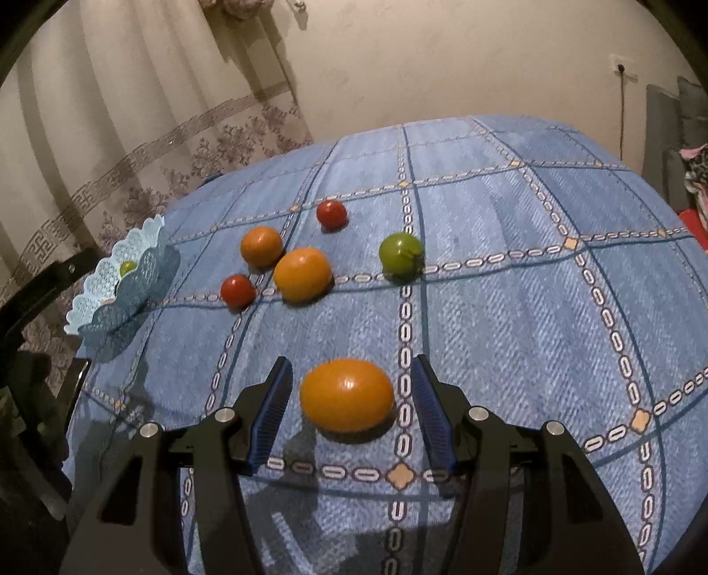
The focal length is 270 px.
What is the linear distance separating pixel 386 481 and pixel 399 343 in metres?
0.076

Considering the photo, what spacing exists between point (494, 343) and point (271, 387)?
0.113m

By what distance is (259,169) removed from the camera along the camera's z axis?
0.469 metres

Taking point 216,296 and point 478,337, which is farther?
point 216,296

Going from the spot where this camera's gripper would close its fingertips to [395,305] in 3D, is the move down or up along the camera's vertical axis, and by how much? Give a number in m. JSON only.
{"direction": "up", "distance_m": 0.028}

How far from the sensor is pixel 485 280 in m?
0.159

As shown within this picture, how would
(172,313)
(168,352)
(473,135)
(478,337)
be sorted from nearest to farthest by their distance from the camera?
(478,337)
(168,352)
(172,313)
(473,135)

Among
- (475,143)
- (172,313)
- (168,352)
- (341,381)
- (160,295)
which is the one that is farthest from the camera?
(475,143)

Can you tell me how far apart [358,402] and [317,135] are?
3.962 ft

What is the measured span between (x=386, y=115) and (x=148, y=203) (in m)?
0.929

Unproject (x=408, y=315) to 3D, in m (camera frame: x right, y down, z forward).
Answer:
(0.034, 0.014, 0.162)

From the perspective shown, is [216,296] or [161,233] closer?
[216,296]

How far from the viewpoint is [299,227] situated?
27.1 centimetres

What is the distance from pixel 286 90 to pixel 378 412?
3.954 feet

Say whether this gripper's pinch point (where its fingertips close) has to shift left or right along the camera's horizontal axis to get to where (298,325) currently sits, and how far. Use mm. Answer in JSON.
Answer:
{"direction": "left", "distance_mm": 37}

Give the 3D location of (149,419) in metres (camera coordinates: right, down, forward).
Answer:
(-0.161, 0.102, 0.155)

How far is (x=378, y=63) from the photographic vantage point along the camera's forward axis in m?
0.777

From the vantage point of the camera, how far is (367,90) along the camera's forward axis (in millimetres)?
874

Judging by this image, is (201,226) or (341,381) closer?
(341,381)

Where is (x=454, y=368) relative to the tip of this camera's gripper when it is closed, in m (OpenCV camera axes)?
(0.052, 0.003, 0.001)

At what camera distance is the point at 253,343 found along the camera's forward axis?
0.180 metres

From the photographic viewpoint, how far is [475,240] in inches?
7.24

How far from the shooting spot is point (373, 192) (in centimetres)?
27.6

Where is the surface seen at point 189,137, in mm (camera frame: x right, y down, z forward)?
(-432, -410, 546)

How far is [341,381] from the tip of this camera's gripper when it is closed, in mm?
19

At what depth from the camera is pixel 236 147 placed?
68.5cm

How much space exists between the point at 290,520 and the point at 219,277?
22.5cm
